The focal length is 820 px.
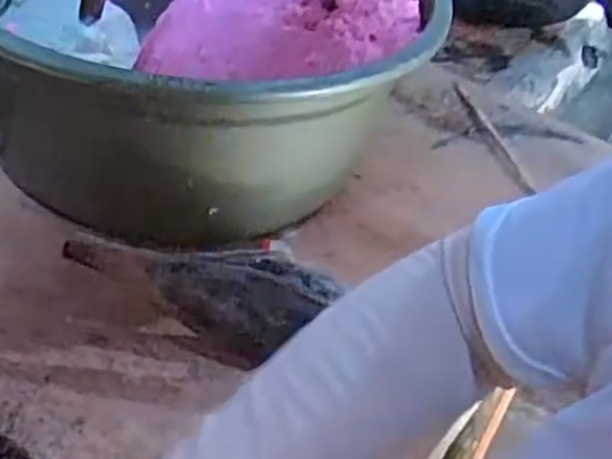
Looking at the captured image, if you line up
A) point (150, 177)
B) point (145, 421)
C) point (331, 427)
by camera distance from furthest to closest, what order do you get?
point (150, 177)
point (145, 421)
point (331, 427)

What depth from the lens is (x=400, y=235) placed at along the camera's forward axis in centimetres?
70.5

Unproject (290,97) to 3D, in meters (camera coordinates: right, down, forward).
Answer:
(-0.011, -0.086, 0.531)

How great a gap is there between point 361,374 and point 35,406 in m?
0.232

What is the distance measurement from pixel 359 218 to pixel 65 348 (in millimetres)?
277

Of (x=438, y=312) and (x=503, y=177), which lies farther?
(x=503, y=177)

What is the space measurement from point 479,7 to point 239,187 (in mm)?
767

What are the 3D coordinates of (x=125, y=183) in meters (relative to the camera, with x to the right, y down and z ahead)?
(-0.132, -0.034, 0.593)

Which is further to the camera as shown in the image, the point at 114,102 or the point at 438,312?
the point at 114,102

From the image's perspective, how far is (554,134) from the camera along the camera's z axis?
2.766 feet

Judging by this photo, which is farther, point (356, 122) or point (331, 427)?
point (356, 122)

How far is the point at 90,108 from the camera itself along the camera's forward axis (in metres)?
0.537

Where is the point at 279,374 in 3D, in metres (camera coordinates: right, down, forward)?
(-0.013, 0.066, 0.380)

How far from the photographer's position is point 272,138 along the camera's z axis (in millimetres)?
574

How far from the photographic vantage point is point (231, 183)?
1.957 ft

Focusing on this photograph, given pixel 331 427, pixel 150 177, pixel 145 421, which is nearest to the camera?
pixel 331 427

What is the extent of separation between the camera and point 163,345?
0.566 metres

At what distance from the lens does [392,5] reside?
65.3 cm

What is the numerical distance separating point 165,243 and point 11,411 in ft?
0.630

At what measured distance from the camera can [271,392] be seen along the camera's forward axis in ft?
1.233

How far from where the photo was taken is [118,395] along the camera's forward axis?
52.7 centimetres

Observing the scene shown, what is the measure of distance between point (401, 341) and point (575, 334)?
78 millimetres

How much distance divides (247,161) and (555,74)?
889 millimetres
